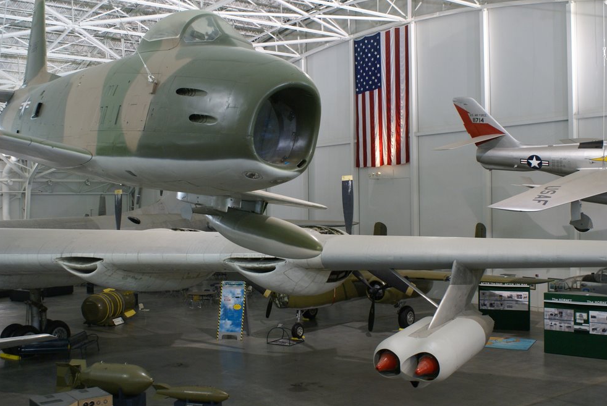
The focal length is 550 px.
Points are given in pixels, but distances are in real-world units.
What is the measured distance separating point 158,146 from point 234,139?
0.65 m

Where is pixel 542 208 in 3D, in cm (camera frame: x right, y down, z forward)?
(484, 11, 1105)

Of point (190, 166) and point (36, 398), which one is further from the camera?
point (36, 398)

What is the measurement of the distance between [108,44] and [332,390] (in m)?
23.4

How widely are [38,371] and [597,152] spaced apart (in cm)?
1398

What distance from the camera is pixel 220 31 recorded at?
462cm

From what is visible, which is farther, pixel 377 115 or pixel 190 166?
pixel 377 115

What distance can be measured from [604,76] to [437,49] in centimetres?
623

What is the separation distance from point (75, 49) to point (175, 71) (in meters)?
28.3

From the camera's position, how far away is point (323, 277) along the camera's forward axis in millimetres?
9446

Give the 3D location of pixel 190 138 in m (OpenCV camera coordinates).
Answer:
(-0.81, -0.46, 3.88)

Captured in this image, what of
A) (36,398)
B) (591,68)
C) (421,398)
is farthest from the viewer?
(591,68)

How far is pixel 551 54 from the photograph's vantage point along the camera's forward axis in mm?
18058

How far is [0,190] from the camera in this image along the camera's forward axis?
39168 millimetres

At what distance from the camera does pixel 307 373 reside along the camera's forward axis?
1118 cm

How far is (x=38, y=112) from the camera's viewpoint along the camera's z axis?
545 cm

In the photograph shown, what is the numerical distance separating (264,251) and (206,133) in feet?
5.78

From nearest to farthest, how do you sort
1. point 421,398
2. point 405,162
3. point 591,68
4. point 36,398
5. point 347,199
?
point 36,398
point 421,398
point 347,199
point 591,68
point 405,162

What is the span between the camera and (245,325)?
50.6ft

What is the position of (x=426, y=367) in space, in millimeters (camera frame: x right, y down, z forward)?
(1516, 2031, 6761)

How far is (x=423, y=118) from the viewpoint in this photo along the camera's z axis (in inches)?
843

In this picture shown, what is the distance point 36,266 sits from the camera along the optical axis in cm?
980
